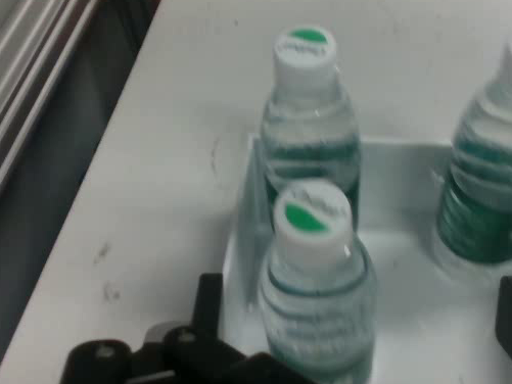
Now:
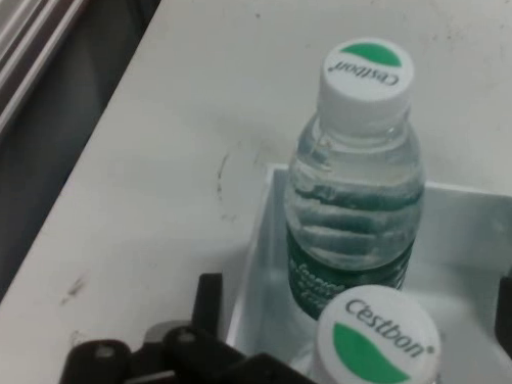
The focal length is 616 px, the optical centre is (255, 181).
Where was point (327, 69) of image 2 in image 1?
[277, 49]
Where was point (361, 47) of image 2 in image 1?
[300, 32]
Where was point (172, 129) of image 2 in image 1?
[171, 122]
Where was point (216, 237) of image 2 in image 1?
[213, 204]
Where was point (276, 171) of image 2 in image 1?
[254, 140]
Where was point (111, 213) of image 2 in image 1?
[127, 192]
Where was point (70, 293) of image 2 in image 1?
[99, 254]
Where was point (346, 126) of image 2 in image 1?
[295, 92]
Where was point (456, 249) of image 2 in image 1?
[402, 196]
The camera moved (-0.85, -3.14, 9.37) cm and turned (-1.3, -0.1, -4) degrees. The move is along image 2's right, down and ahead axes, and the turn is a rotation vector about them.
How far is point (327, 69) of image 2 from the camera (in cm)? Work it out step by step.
Match in image 1: (277, 49)
Lens distortion: small
With the camera's turn undone = (277, 49) rotated by (1.3, 0.1, 4) degrees = (288, 36)
Disparity in x = 288 - 327 = -39 px
Pixels from centre = 288 - 255 = 33 px
Depth = (focal length * move right - pixels from centre * move ahead) / disparity = (616 * (-0.85) - 33 * 9.37) / (-39) = (-523.6 - 309.21) / (-39) = -832.81 / (-39) = 21.4 cm
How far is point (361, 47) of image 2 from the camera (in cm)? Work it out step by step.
Match in image 1: (300, 32)
Lens distortion: small
With the camera's turn undone = (300, 32) rotated by (1.3, 0.1, 4) degrees = (312, 21)
Disparity in x = 312 - 361 = -49 px
Pixels from centre = 312 - 255 = 57 px
Depth = (focal length * move right - pixels from centre * move ahead) / disparity = (616 * (-0.85) - 57 * 9.37) / (-49) = (-523.6 - 534.09) / (-49) = -1057.69 / (-49) = 21.6 cm
